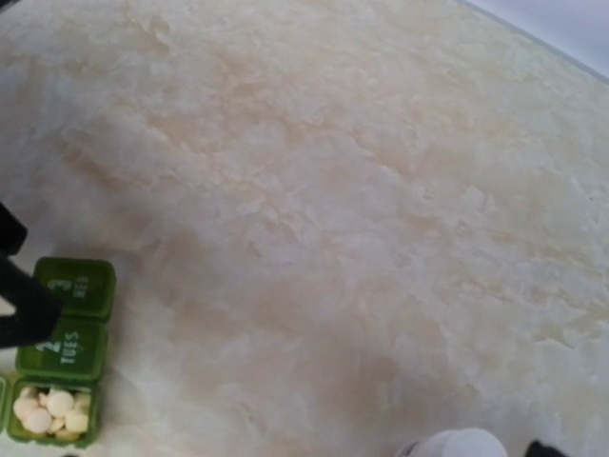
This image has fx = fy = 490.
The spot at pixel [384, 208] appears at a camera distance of 29 centimetres.
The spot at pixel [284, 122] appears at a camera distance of 31 centimetres.
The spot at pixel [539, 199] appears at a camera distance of 31 centimetres.
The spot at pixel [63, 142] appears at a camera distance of 29 centimetres.
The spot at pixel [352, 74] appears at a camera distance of 34 centimetres.
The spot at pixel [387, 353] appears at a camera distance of 25 centimetres.
